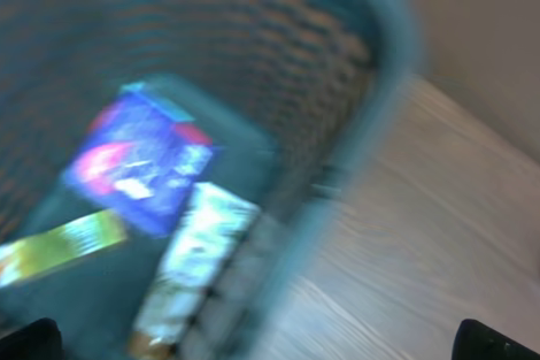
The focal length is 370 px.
Which way, and how far, should the hand shift sideways to be centered on the large grey plastic basket located at [5, 70]?
Answer: 189 millimetres left
How much further along its pointing direction must the tool tip go to reach the level of the large grey plastic basket located at [5, 70]?
Answer: 230 millimetres
